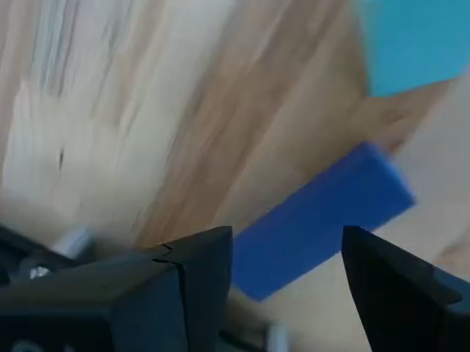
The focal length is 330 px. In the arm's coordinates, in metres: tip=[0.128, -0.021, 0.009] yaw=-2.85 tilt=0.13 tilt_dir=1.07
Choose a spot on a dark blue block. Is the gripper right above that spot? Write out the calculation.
Dark blue block: pixel (356, 196)
Going straight down, the gripper lands at: (288, 218)
Error right in the picture ≈ 0.024 m
Error up in the picture ≈ 0.011 m
Picture right, in the arm's axes = (cos(yaw), sin(yaw)) = (cos(-2.85), sin(-2.85)) = (-0.958, -0.287)
Picture up, in the arm's axes = (-sin(yaw), cos(yaw)) = (0.287, -0.958)
Move = error right × picture right + error up × picture up = 0.024 × (-0.958, -0.287) + 0.011 × (0.287, -0.958) = (-0.020, -0.017) m
Target = tip + move = (0.128, -0.021) + (-0.020, -0.017) = (0.108, -0.038) m
Distance to move = √((-0.020)² + (-0.017)²) = 0.026 m
Lined up (within 0.02 m)? 0.026 ≥ 0.02, so no
